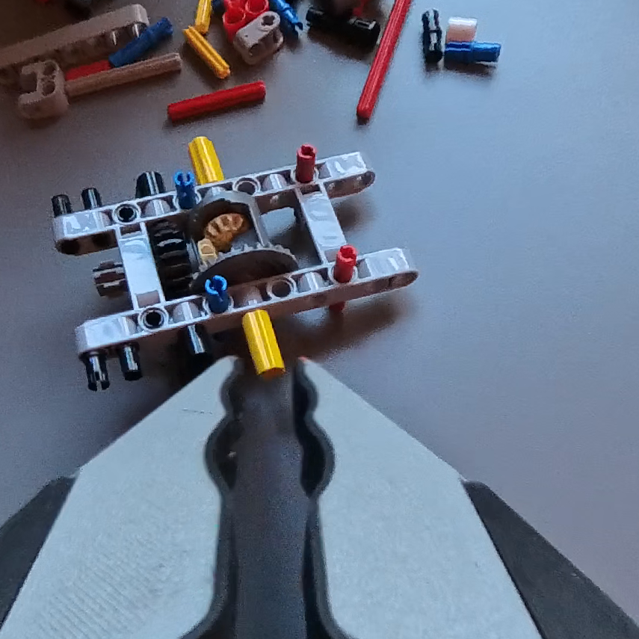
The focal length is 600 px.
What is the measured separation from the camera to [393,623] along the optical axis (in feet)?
0.22

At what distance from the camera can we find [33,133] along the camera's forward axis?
20.7 centimetres

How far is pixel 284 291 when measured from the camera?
0.15 metres

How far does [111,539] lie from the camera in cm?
7.8

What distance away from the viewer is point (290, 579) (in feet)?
0.45

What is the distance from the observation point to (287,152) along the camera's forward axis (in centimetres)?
19.4

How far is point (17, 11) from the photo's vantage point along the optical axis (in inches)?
9.17

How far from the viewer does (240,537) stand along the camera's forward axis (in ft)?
0.47

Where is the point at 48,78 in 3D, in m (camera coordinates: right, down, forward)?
(-0.090, -0.076, 0.207)

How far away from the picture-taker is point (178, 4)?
225 mm
